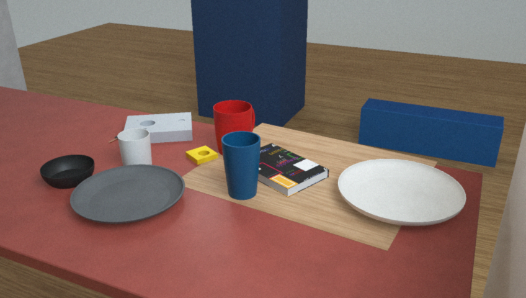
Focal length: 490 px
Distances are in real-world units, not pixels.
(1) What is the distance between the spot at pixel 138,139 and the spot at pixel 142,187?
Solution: 0.120 meters
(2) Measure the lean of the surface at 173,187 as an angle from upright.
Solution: 64 degrees
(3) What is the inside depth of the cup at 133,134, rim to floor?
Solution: 0.079 meters
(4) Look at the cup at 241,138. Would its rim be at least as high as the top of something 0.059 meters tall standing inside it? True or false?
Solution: true
